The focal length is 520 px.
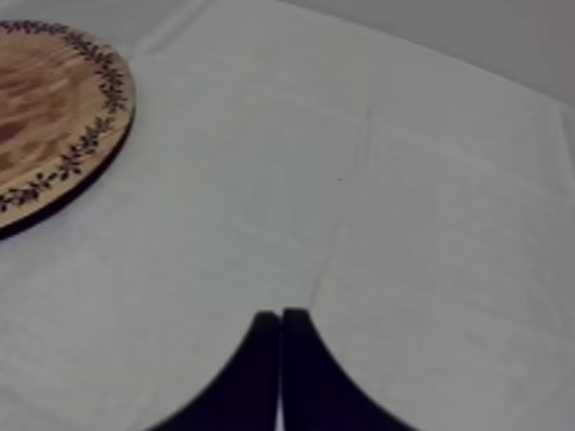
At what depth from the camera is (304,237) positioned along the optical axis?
0.351m

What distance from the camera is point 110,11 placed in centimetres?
51.0

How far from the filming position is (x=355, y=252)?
353 millimetres

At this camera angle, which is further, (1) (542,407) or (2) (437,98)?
(2) (437,98)

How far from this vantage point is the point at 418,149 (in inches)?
17.74

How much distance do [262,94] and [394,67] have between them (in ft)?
0.561

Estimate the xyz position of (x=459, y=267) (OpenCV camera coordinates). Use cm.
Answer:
(12.4, 3.8, 36.3)

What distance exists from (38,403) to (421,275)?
0.256 meters

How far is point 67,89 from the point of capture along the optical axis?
15.69 inches

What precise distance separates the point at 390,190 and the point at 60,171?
24.6cm

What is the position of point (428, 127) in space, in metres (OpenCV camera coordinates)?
(0.133, -0.083, 0.478)

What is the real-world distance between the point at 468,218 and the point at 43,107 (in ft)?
1.154

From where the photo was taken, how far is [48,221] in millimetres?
316

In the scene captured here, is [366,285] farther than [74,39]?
No

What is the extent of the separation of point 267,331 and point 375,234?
0.274 m

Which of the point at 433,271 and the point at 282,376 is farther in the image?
the point at 433,271

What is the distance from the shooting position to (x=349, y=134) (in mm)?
442

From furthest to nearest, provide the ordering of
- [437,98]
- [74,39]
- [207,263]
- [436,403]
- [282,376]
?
[437,98], [74,39], [207,263], [436,403], [282,376]

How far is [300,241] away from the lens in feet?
1.143

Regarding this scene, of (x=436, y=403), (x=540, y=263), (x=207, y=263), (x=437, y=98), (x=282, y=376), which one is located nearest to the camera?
(x=282, y=376)

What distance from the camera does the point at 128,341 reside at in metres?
0.272

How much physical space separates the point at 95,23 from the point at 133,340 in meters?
0.361

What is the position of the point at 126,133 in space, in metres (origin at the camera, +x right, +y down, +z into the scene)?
(-0.122, -0.062, 0.379)
